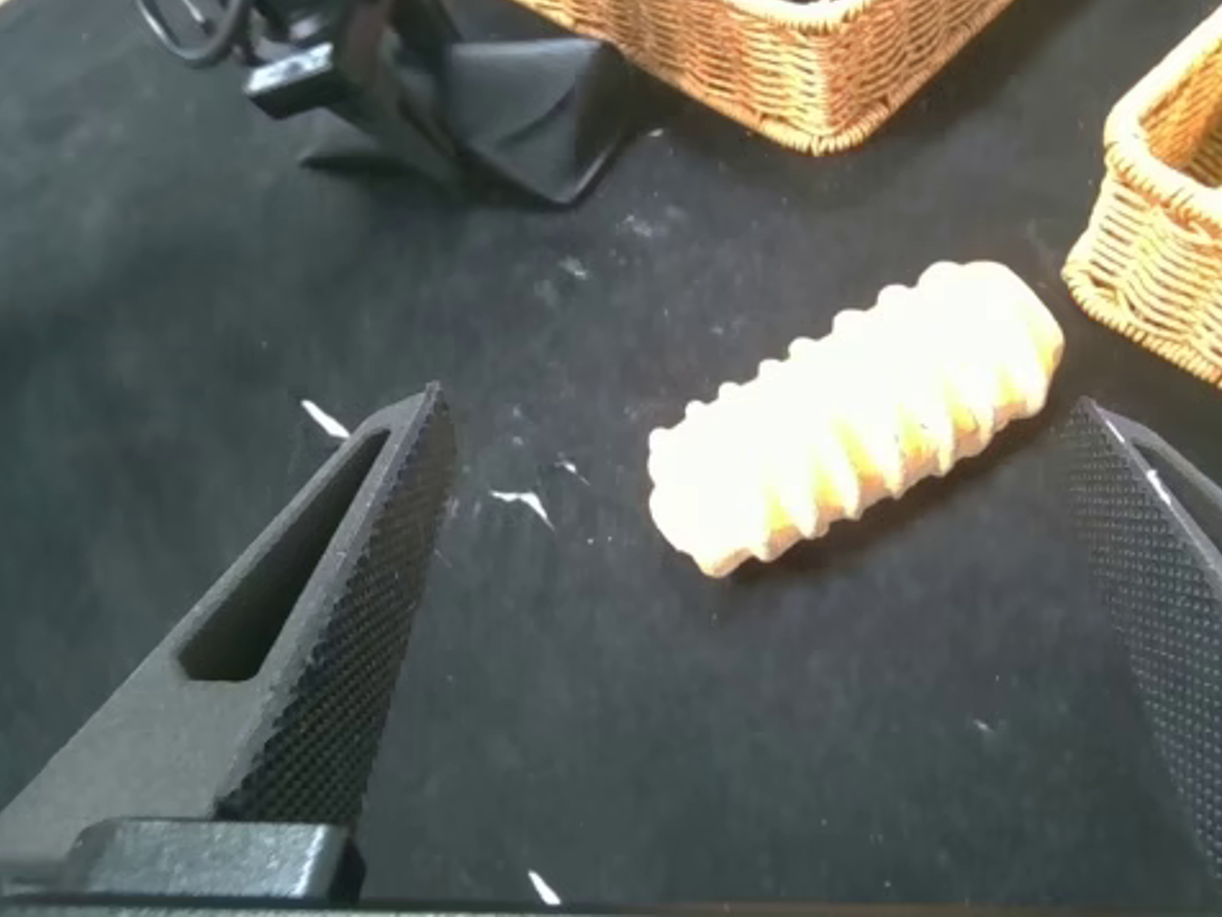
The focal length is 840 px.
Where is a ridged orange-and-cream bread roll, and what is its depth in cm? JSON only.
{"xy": [889, 399], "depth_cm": 26.3}
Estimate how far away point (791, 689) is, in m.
0.259
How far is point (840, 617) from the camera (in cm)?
26.7
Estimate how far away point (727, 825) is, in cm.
24.5
